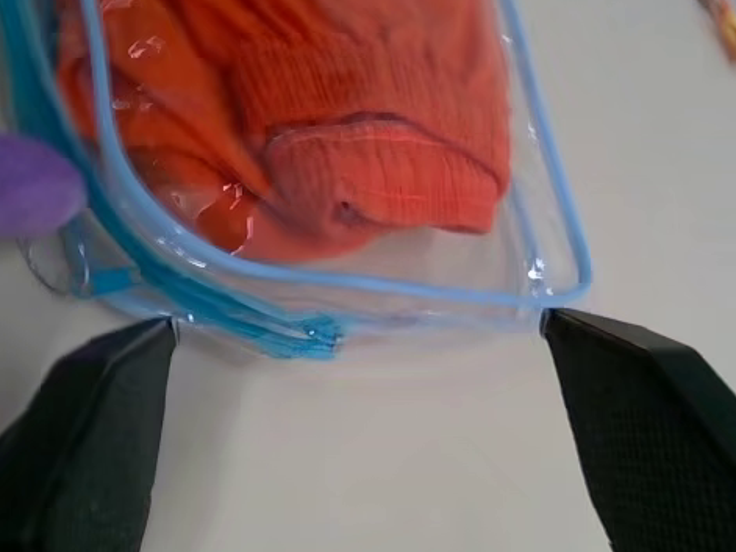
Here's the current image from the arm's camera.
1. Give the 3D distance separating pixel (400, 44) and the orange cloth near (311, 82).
I get 4.0 cm.
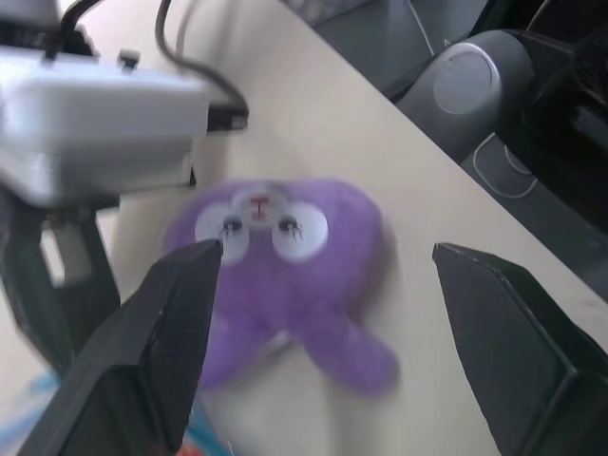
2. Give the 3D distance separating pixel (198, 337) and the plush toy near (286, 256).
I get 9.1 cm.
